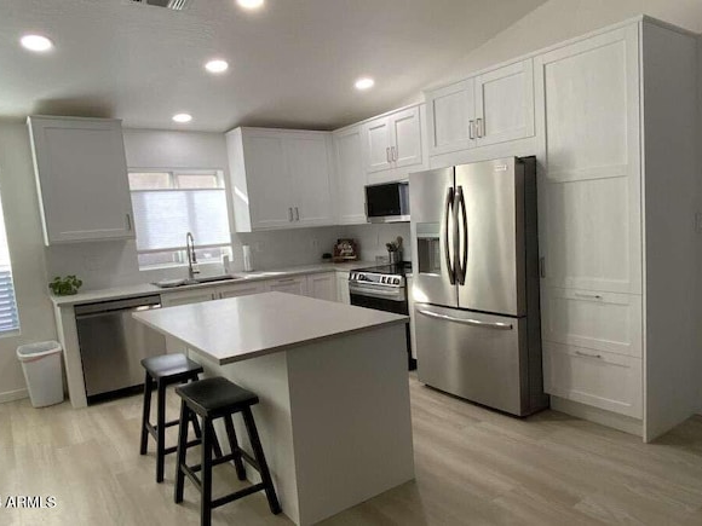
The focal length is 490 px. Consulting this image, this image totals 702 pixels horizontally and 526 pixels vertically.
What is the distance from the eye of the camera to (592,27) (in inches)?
132

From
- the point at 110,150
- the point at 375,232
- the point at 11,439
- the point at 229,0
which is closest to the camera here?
the point at 229,0

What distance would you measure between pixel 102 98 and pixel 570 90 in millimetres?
3477

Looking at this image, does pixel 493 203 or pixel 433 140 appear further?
pixel 433 140

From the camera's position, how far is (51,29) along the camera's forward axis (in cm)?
290

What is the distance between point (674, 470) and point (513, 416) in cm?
97

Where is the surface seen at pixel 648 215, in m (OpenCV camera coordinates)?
(1.62, -0.26, 2.67)

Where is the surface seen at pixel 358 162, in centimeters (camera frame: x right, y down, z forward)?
(8, -104, 506)

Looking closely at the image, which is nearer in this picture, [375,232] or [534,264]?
[534,264]

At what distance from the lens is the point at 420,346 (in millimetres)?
3899

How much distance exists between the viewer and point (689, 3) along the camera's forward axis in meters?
2.92

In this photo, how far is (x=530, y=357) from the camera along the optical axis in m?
3.23

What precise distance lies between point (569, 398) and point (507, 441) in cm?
56

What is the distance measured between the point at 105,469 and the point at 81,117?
9.41 ft

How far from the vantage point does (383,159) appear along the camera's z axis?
4.72m

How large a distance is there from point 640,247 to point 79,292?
4.39 meters

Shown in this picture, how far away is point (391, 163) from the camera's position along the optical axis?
462 cm

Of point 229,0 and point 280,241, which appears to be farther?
point 280,241

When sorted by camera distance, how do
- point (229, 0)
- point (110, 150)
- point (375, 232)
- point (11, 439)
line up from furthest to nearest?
point (375, 232) > point (110, 150) > point (11, 439) > point (229, 0)

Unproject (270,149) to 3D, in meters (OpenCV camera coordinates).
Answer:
(-0.83, -1.18, 5.07)

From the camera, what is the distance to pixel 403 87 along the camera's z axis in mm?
4772

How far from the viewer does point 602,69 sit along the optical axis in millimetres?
2770

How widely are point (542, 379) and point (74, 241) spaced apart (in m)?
3.83
